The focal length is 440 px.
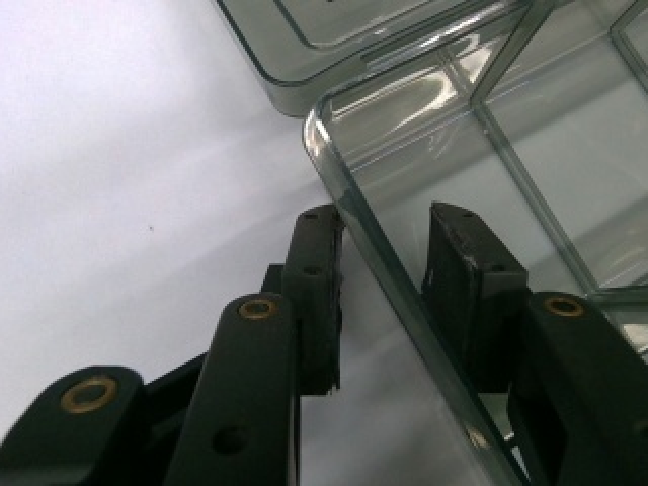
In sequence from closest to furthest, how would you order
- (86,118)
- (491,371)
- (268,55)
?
1. (491,371)
2. (268,55)
3. (86,118)

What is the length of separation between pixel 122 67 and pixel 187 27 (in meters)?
0.021

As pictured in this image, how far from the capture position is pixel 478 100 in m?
0.116

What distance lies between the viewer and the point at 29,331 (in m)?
0.110

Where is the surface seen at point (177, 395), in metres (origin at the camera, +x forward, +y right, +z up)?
(0.070, -0.023, -0.024)

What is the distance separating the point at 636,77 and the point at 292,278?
118 mm

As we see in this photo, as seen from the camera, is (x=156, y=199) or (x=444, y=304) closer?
(x=444, y=304)

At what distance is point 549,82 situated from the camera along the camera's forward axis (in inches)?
4.67

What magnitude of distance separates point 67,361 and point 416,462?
87 millimetres

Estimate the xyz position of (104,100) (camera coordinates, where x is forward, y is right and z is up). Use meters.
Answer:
(0.120, -0.058, 0.038)

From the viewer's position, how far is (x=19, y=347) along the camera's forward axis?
0.109 metres

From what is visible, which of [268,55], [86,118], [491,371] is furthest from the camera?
[86,118]

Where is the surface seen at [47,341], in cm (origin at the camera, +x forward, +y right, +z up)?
(10.9, -6.6, -2.3)

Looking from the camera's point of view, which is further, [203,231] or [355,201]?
[203,231]

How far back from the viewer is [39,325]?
11.0 cm

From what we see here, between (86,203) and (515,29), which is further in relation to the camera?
(86,203)

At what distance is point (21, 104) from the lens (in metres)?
0.120

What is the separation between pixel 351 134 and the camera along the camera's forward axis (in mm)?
116

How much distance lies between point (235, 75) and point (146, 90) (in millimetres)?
24

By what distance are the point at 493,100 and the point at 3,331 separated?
0.137m

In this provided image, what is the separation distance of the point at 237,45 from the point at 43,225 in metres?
0.068

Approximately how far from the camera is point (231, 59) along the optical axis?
12.1cm

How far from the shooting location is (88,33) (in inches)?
4.84
